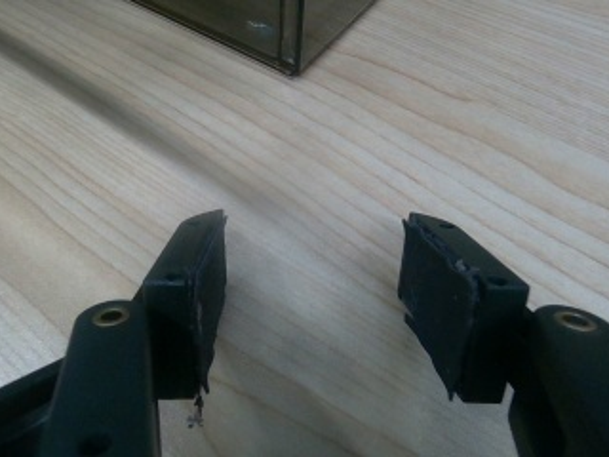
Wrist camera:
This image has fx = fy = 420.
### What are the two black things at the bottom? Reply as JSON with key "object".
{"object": "gripper fingers"}

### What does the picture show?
An open black gripper is over a pale wood-grain surface, with the corner of a see-through, box-like container at the top.

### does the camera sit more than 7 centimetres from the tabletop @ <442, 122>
yes

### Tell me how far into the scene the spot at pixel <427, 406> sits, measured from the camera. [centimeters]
9.8 centimetres

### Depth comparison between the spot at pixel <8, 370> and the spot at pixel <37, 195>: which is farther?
the spot at pixel <37, 195>

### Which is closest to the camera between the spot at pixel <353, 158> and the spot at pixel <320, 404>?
the spot at pixel <320, 404>

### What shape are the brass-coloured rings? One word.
Round

